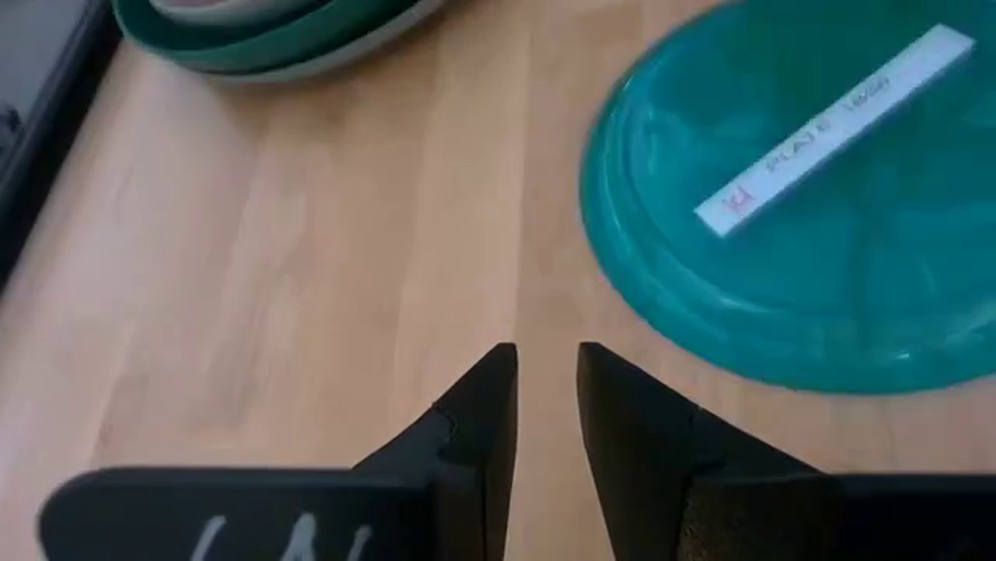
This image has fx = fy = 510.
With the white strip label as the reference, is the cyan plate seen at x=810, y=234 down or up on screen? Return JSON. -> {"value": "down"}
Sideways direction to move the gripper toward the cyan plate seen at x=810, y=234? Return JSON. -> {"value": "right"}
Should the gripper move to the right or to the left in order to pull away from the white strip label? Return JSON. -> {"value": "left"}
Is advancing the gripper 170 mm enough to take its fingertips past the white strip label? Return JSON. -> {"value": true}
